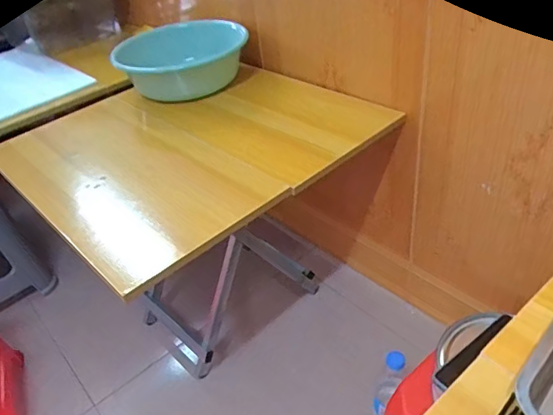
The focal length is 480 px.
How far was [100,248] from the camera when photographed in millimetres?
676

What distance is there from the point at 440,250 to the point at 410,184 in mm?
161

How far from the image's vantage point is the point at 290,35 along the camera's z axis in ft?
3.718

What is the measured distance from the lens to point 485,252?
0.934m

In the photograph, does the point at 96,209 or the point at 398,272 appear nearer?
the point at 96,209

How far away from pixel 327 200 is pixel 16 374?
36.32 inches

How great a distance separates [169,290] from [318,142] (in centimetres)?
57.3

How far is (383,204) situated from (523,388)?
2.385 ft

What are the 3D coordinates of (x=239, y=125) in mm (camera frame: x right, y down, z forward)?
(-95, -210, 1235)

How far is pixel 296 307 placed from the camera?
3.924 feet

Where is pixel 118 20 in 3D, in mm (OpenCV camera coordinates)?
(-672, -795, 2042)

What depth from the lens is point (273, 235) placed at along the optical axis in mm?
1526

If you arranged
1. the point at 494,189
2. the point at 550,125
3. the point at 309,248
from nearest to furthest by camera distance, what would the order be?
the point at 550,125 → the point at 494,189 → the point at 309,248

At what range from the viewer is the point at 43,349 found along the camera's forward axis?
4.376 feet

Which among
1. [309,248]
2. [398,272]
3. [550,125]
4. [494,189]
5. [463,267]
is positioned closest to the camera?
[550,125]

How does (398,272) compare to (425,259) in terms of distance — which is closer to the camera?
(425,259)

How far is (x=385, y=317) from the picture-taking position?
1173 millimetres

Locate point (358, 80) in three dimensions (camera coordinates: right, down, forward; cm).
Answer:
(17.7, -27.2, 102.9)

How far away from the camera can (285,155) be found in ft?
4.209

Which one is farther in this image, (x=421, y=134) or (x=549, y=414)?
(x=421, y=134)

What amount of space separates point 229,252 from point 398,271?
449 millimetres

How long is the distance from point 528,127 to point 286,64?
24.62 inches

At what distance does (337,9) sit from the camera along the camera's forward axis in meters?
0.986
